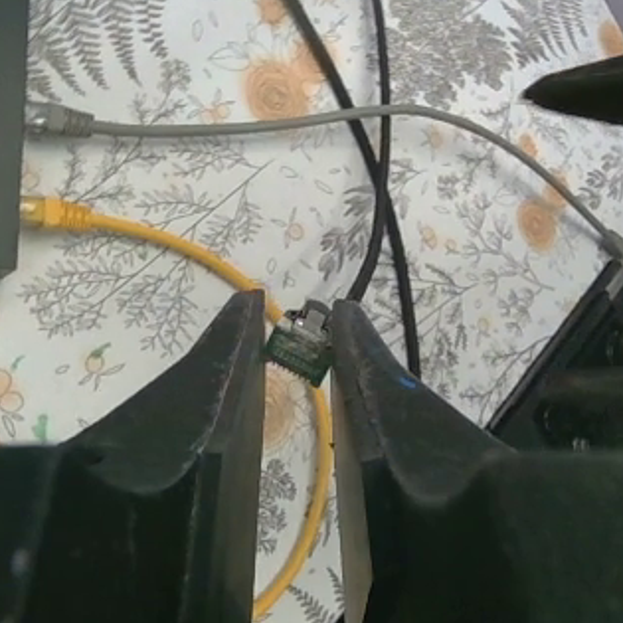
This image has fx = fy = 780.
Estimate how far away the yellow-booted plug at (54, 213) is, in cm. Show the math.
True span ≈ 3.1 cm
Edge pixels: (21, 210), (94, 218)
Span in the image = √((94 − 21)² + (218 − 210)²) = 73 px
Distance = focal length × true span / span in the image = 780 × 3.1 / 73 = 33.1 cm
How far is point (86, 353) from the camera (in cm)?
34.5
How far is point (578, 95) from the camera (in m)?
0.21
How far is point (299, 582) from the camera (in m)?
0.38
